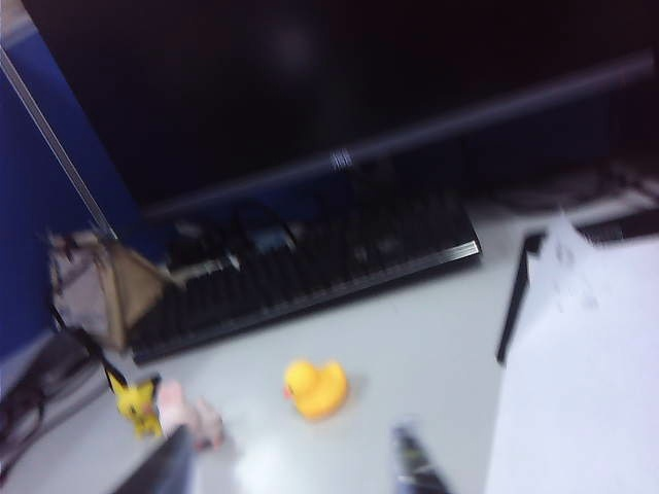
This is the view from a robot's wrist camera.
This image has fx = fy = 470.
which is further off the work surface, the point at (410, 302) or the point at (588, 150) The point at (588, 150).
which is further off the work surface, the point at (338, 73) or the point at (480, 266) The point at (338, 73).
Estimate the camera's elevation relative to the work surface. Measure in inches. 10.4in.
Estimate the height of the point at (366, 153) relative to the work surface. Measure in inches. 5.4in.
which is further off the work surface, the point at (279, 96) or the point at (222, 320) The point at (279, 96).
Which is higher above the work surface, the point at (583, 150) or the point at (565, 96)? The point at (565, 96).
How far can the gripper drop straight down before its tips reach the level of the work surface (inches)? 7.9in.
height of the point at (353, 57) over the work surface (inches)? 9.3in.
